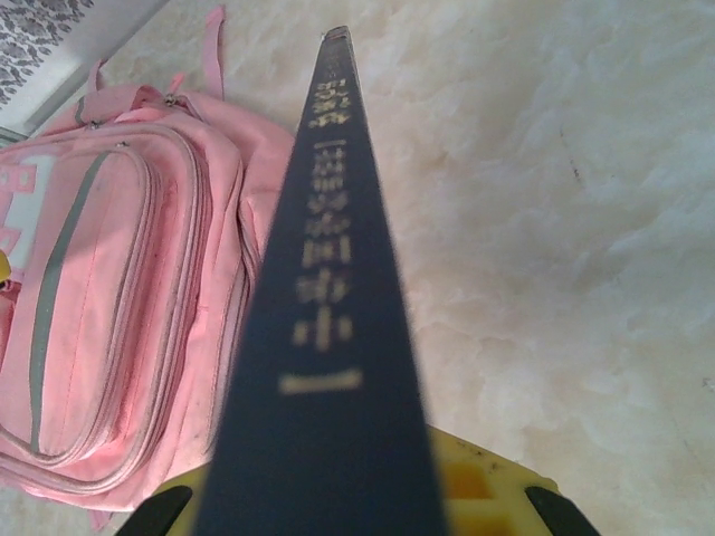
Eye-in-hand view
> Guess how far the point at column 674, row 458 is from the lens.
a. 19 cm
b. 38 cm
a. 19 cm
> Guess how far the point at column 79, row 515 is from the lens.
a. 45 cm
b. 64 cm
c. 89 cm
a. 45 cm
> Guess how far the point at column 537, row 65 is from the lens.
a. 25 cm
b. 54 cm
a. 25 cm
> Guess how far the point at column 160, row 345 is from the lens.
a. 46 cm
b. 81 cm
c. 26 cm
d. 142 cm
c. 26 cm
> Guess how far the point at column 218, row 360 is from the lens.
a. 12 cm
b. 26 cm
b. 26 cm
